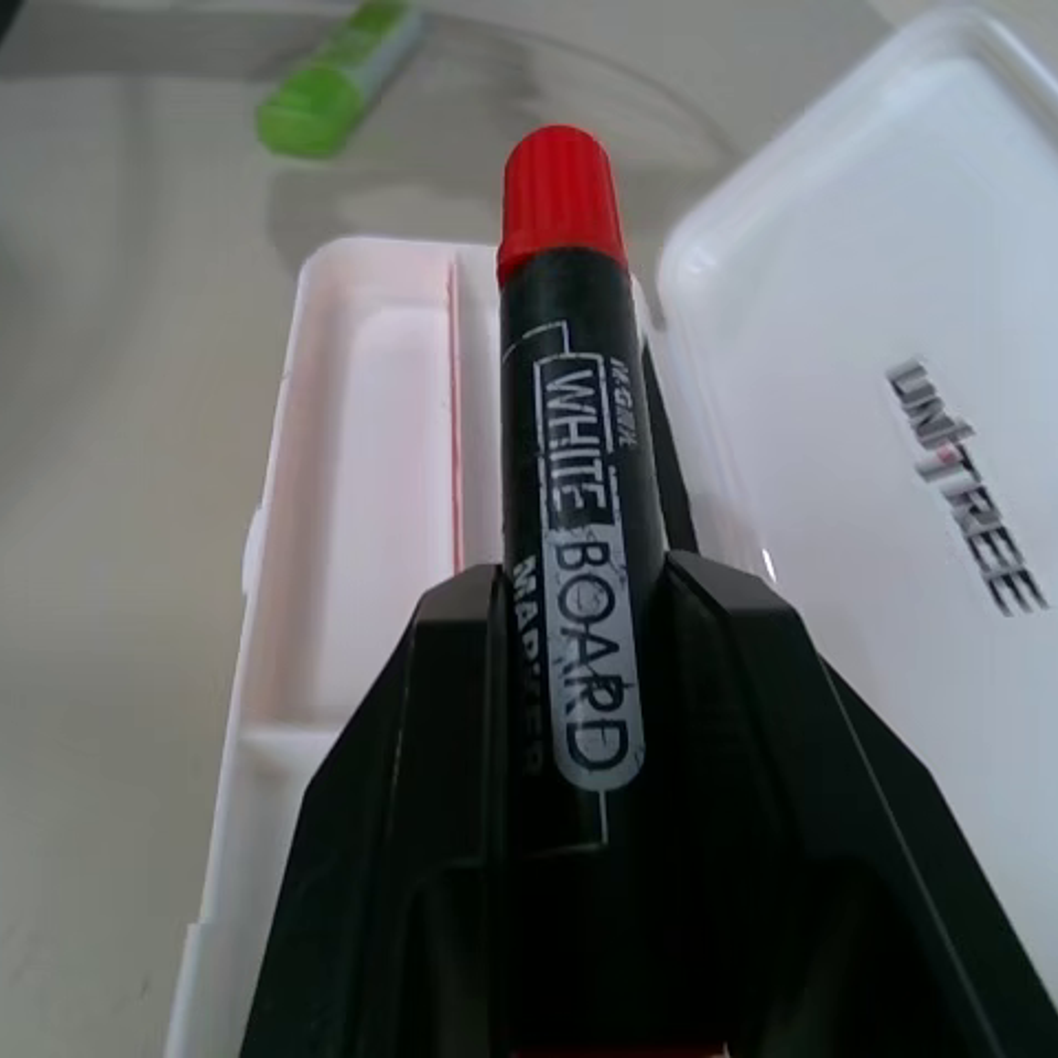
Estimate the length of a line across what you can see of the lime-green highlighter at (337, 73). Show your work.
Physical size ≈ 2.8 cm
Edge pixels: (315, 50), (369, 105)
Size in pixels = √((369 - 315)² + (105 - 50)²) = 77 px
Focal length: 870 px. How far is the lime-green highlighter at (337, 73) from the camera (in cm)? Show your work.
Distance from the camera = focal length × physical size / size in pixels = 870 × 2.8 / 77 = 31.6 cm
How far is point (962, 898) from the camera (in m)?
0.058
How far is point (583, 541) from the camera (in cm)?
9.0
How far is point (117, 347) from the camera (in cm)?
22.5
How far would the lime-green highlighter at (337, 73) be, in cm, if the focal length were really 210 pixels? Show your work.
Distance from the camera = focal length × physical size / size in pixels = 210 × 2.8 / 77 = 7.6 cm
